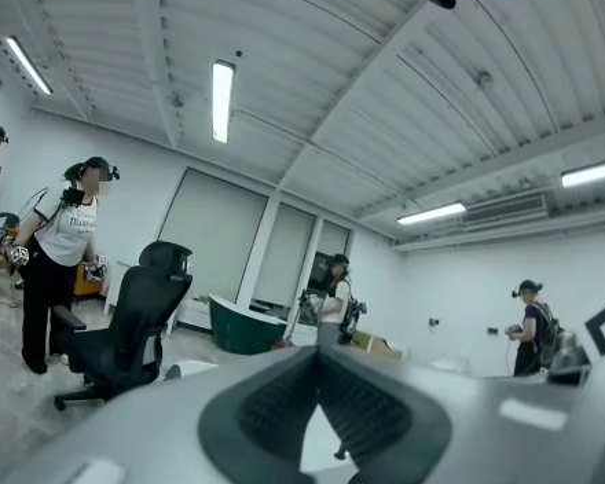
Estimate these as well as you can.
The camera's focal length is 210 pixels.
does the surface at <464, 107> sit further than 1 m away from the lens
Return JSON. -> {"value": true}
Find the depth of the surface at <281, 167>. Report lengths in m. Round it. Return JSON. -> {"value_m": 3.2}
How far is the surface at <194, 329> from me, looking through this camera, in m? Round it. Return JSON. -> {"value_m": 2.9}
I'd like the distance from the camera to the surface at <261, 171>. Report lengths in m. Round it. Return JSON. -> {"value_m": 3.4}
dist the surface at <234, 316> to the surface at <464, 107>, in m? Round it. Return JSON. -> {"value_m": 3.3}
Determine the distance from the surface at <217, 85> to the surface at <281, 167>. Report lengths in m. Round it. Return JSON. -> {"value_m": 1.8}
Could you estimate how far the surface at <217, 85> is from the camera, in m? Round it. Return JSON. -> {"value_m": 1.5}
